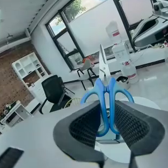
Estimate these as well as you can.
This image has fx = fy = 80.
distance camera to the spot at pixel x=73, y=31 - 9.2 feet
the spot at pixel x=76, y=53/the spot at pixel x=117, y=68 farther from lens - the spot at pixel x=76, y=53
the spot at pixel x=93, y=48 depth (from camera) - 9.4 feet
